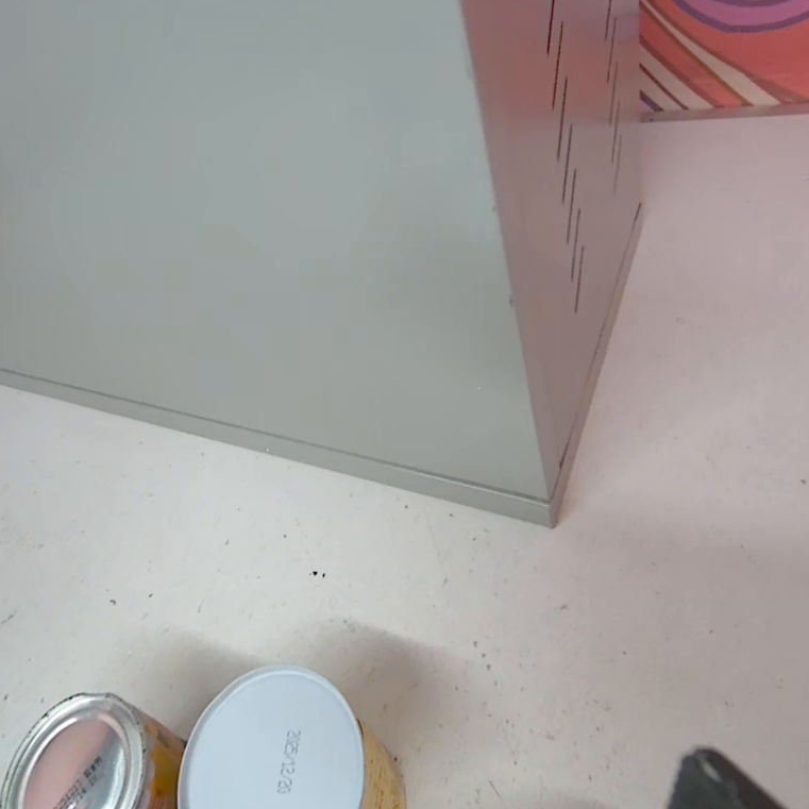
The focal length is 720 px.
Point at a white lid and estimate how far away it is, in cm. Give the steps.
Location: (271, 787)
Endpoints: (179, 783), (364, 783)
Size in pixels = 364 − 179 = 185 px
Real size ≈ 7.3 cm
Distance = focal length × real size ÷ size in pixels = 720 × 7.3 ÷ 185 = 28.4 cm
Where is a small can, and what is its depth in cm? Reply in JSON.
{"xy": [86, 795], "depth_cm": 27.4}
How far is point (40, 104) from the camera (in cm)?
28.1
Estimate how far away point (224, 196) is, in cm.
27.3
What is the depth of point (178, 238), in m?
0.310
